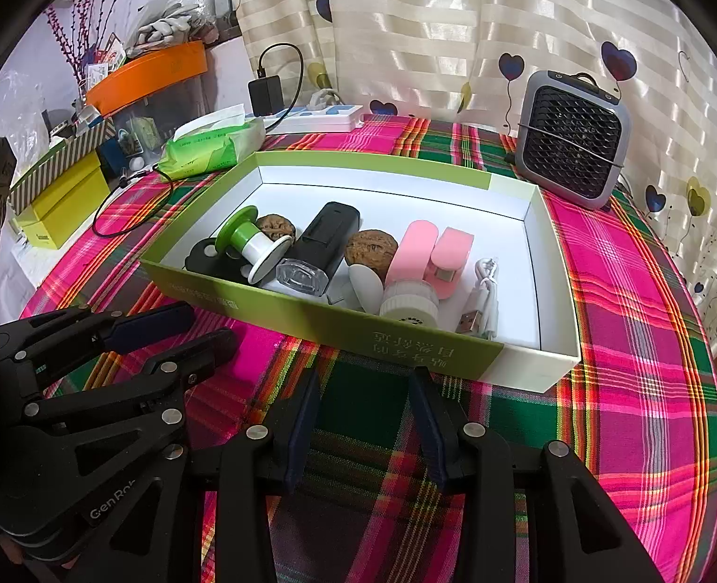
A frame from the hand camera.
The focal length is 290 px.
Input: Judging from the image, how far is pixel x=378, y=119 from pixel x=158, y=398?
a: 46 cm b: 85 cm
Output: a
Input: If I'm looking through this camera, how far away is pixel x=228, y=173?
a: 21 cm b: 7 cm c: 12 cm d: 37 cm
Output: a
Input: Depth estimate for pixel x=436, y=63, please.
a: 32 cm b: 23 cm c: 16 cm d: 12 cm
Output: a
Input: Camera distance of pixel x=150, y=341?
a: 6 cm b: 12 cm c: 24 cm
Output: b
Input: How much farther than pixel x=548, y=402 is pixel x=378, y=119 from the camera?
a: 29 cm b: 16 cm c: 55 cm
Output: a
